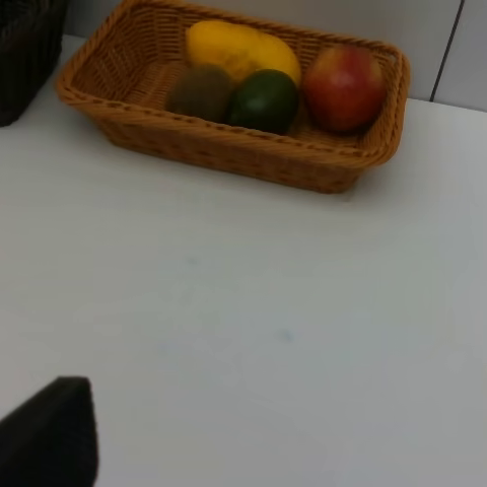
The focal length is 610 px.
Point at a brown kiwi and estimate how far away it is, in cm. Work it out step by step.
Pixel: (201, 93)
Endpoints: (175, 83), (230, 99)
Size in the image = sqrt((230 - 175)^2 + (99 - 83)^2) = 57 px
Actual size ≈ 5.2 cm
Distance from the camera = focal length * actual size / size in the image = 610 * 5.2 / 57 = 55.6 cm
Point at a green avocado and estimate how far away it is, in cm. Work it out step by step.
Pixel: (264, 103)
Endpoints: (235, 94), (298, 106)
Size in the image = sqrt((298 - 235)^2 + (106 - 94)^2) = 64 px
Actual size ≈ 5.9 cm
Distance from the camera = focal length * actual size / size in the image = 610 * 5.9 / 64 = 56.2 cm
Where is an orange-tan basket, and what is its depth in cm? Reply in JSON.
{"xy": [118, 80], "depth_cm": 60.7}
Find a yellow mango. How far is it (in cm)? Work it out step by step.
Pixel: (241, 50)
Endpoints: (186, 42), (299, 65)
Size in the image = sqrt((299 - 186)^2 + (65 - 42)^2) = 115 px
Actual size ≈ 11.7 cm
Distance from the camera = focal length * actual size / size in the image = 610 * 11.7 / 115 = 62.1 cm
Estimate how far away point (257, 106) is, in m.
0.541
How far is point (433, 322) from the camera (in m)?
0.475
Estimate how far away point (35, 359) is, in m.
0.419
